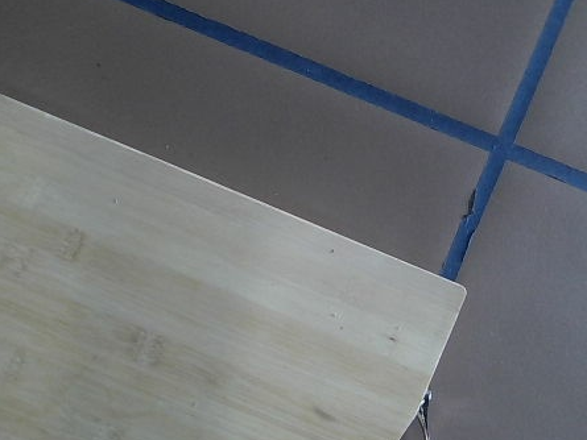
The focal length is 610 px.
<question>Please report the distance between the lens and the bamboo cutting board at (128,341). I need it in inches. Format: JSON</question>
<answer>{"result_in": 14.0}</answer>
